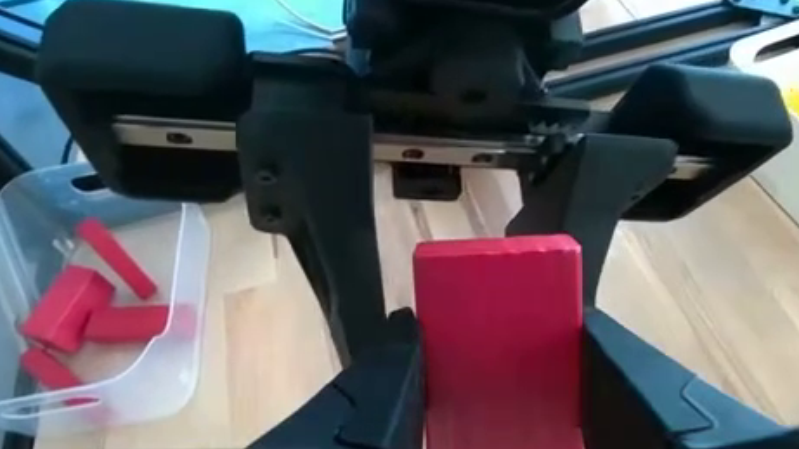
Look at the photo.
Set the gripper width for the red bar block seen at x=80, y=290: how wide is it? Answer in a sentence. The width of the red bar block seen at x=80, y=290 is 38 millimetres.
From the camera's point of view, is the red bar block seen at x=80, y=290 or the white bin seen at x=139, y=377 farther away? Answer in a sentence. Comparing the white bin seen at x=139, y=377 with the red bar block seen at x=80, y=290, the object at greater depth is the red bar block.
